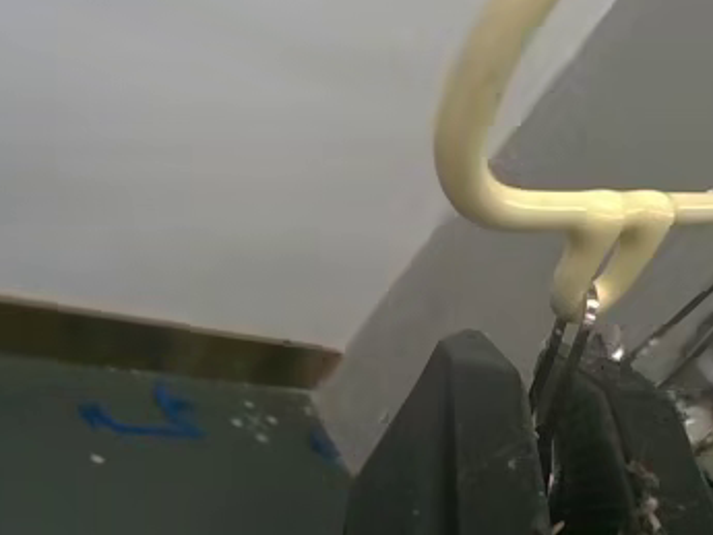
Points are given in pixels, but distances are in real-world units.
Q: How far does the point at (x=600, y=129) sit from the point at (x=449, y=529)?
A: about 920 mm
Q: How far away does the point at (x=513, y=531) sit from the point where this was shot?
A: about 62 mm
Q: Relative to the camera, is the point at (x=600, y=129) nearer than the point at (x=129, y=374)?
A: yep
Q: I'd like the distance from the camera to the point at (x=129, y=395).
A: about 1161 mm
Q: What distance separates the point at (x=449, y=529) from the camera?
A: about 63 mm
